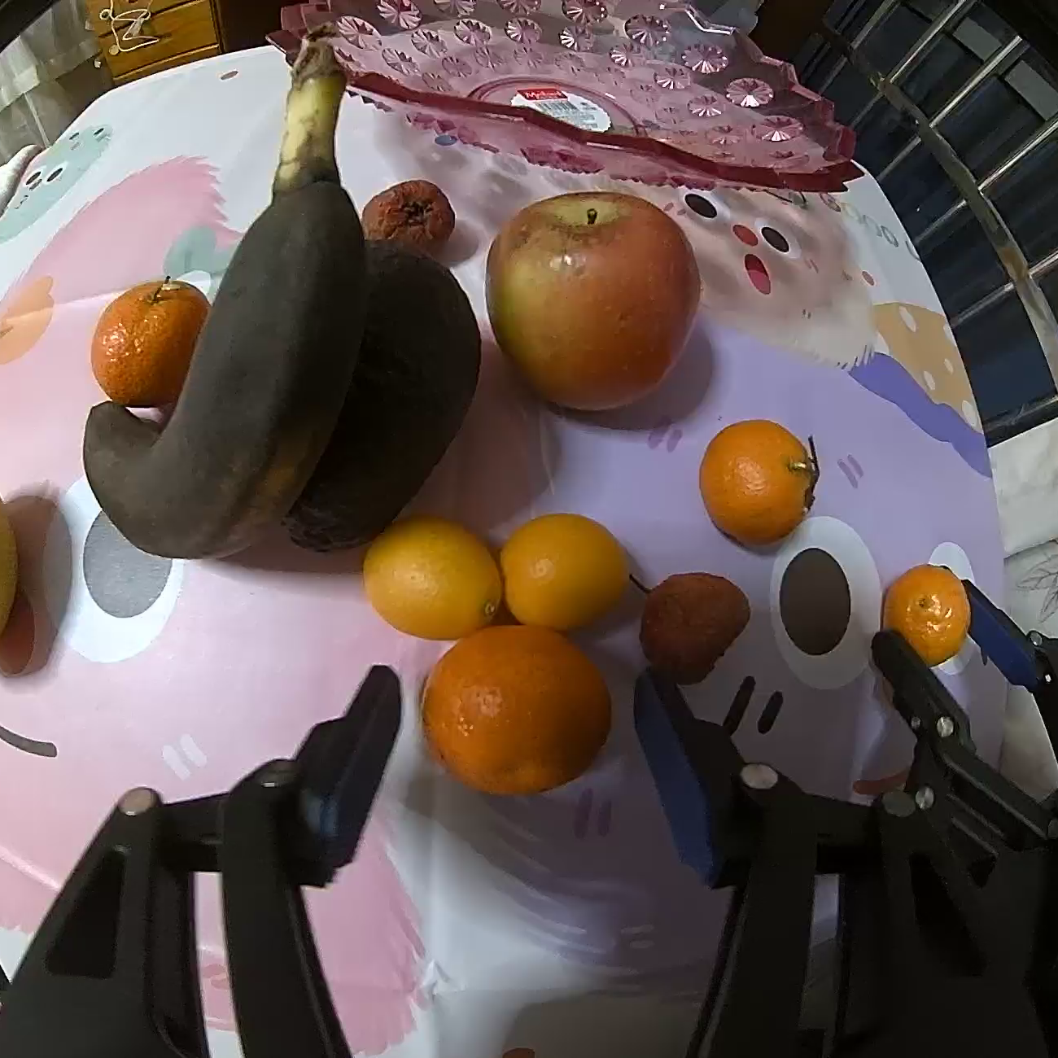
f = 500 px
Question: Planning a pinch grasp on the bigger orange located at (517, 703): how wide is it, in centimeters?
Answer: 4.6cm or so.

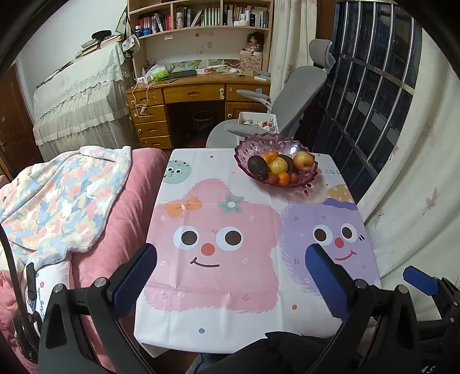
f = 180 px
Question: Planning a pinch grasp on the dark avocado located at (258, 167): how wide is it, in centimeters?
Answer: 5.3cm or so.

